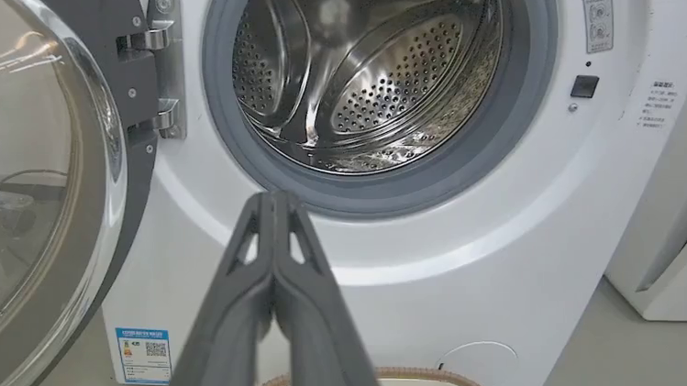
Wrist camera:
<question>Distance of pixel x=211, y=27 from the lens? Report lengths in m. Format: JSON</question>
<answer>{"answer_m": 0.395}</answer>
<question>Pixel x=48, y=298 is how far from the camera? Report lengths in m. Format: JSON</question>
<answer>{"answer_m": 0.307}</answer>
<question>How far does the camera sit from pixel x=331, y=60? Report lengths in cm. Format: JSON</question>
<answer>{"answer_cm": 79.3}</answer>
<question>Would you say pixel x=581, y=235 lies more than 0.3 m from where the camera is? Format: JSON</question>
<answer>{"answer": true}</answer>
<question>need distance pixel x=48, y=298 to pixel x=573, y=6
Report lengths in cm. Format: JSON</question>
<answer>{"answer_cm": 50.9}</answer>
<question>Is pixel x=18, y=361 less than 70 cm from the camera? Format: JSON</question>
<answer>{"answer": true}</answer>
